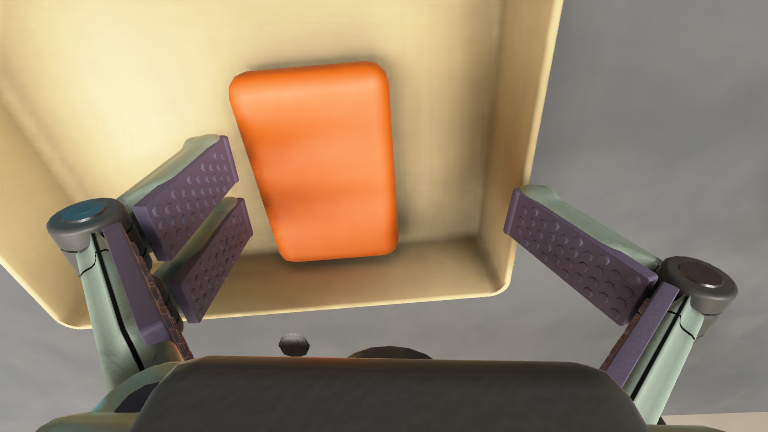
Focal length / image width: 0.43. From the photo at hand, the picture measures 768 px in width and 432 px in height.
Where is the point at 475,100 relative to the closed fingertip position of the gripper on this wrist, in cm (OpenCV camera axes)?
(3.6, -4.0, 1.2)

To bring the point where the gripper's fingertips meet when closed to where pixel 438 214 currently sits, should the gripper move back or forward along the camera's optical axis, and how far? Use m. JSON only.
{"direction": "forward", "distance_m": 0.044}

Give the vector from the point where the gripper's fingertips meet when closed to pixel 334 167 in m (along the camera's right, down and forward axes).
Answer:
(-0.022, -0.011, 0.006)

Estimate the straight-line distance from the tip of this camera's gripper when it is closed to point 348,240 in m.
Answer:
0.04

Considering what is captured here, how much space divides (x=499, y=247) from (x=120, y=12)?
0.557 ft

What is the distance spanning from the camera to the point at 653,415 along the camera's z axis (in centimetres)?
6.0

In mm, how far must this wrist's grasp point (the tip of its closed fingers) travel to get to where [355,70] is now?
46

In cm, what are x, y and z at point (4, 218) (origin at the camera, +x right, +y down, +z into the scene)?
(-14.6, 0.1, 13.2)

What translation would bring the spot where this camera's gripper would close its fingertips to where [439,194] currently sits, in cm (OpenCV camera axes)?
(2.5, -0.2, 3.7)

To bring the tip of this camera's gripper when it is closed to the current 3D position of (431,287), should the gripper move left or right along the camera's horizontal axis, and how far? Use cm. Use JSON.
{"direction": "right", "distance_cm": 2.0}

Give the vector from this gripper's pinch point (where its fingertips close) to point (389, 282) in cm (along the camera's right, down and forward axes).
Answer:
(0.1, 4.0, 2.8)

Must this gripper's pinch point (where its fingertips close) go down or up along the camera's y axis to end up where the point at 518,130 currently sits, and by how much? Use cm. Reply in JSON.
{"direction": "up", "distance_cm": 2.1}

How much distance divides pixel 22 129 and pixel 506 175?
0.646ft

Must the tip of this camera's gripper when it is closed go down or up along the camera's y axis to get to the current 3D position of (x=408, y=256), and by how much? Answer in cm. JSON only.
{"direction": "down", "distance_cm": 2.9}

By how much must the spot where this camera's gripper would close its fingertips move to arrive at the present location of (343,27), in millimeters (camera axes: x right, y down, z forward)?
(-17, -61, -5)

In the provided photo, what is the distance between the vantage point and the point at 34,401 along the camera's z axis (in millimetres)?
268

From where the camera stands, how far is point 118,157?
0.501 feet

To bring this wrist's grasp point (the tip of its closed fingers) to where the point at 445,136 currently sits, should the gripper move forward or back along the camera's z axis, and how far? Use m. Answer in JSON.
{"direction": "forward", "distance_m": 0.020}

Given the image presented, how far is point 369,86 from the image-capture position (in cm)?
12.2

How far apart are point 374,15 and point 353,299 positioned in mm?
114
